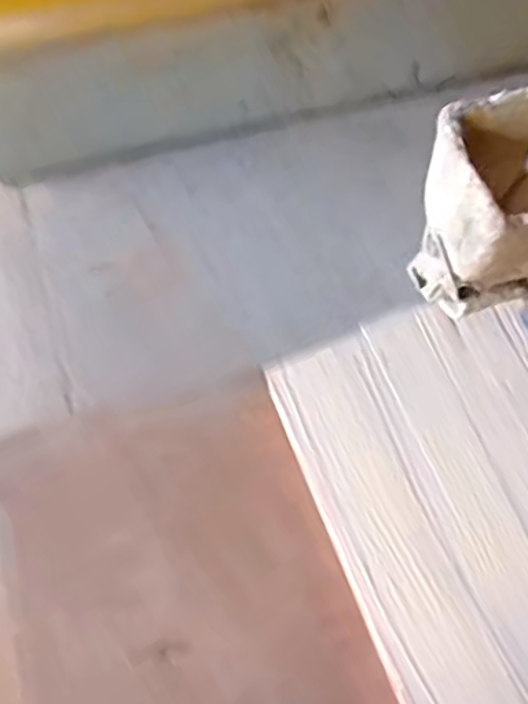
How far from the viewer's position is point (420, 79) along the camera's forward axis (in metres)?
1.898

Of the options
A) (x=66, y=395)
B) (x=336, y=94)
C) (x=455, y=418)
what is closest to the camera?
(x=455, y=418)

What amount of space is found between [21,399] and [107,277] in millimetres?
321

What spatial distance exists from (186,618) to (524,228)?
1.322ft

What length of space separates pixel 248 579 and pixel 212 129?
145.2 cm

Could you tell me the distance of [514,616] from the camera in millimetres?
553

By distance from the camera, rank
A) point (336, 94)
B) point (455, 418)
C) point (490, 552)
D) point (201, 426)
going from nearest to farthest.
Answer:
point (490, 552), point (455, 418), point (201, 426), point (336, 94)

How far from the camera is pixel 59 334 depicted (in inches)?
69.13

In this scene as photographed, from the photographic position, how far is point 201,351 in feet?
5.083

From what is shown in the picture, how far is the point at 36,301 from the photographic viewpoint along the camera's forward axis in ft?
5.935

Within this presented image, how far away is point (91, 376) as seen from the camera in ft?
5.432

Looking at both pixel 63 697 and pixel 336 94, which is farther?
pixel 336 94

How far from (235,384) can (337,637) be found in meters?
0.248

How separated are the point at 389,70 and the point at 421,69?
3.35 inches

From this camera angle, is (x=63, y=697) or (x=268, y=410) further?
(x=268, y=410)

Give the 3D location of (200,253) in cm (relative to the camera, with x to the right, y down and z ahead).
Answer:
(-13.0, -20.5, 177.2)

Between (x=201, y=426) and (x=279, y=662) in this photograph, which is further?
(x=201, y=426)

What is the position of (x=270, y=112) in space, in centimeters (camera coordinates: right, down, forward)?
(2.5, -54.6, 189.9)

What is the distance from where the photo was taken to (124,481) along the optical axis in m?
0.699

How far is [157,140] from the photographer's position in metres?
1.915

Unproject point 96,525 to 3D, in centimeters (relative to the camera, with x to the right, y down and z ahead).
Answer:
(-13.8, 15.0, 67.4)

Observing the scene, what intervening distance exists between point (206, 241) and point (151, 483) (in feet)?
3.745

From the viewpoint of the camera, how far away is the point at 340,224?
5.860 feet
